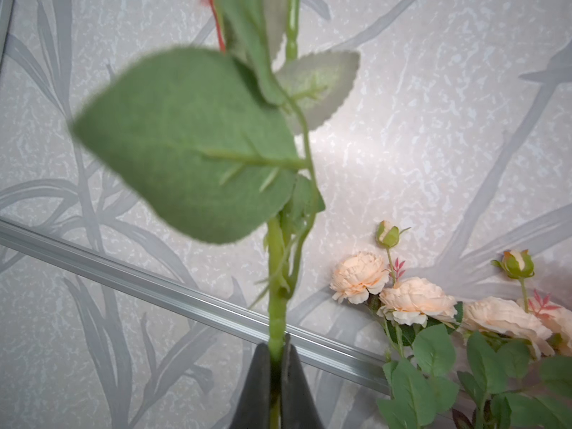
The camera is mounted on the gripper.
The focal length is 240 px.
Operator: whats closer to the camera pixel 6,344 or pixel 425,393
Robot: pixel 425,393
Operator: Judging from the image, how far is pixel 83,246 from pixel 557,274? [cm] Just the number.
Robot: 69.5
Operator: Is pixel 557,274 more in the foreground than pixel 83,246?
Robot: Yes.
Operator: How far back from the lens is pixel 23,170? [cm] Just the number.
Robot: 40.2
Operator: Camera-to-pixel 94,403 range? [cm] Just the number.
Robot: 39.0
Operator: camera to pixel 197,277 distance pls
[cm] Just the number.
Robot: 37.7
